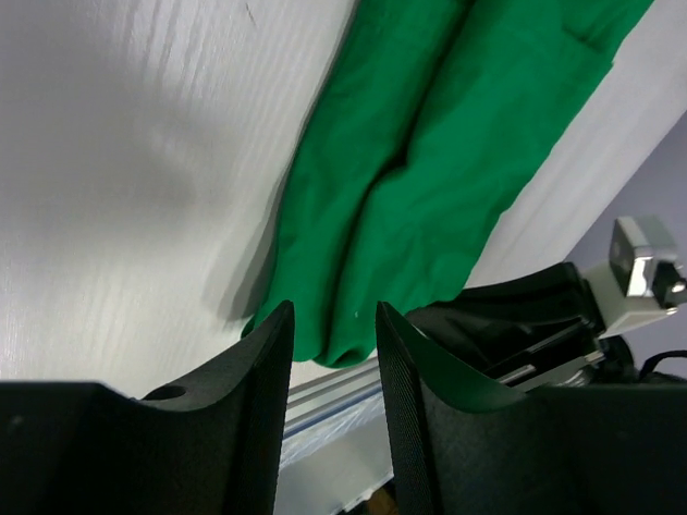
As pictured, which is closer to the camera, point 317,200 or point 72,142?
point 72,142

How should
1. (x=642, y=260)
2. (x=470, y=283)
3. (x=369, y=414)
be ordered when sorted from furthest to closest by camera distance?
1. (x=369, y=414)
2. (x=470, y=283)
3. (x=642, y=260)

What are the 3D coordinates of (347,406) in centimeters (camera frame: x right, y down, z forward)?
(0.4, 14.5, 41.4)

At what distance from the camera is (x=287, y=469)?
1.346 feet

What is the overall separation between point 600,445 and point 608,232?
2.699ft

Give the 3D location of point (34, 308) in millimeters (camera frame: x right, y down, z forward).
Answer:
(-100, 17, 137)

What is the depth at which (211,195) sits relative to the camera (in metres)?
0.155

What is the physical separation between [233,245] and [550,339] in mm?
220

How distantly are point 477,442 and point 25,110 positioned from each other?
0.122 metres

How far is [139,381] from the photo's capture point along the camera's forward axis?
19.3 centimetres

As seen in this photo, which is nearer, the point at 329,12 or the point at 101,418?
the point at 101,418

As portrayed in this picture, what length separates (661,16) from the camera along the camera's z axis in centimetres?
31.7

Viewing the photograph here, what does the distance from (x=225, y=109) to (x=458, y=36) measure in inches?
3.85

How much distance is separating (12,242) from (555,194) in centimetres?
43.9

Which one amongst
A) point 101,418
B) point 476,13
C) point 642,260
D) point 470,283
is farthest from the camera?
point 470,283

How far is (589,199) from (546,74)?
0.400 metres

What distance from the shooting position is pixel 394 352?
10.9cm

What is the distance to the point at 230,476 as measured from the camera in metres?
0.064

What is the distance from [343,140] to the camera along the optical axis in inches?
6.75

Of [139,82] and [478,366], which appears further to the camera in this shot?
[478,366]

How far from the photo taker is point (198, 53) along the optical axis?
12.1cm

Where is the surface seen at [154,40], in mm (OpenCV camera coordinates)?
(-50, -57, 111)

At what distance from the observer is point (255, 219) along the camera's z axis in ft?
0.581
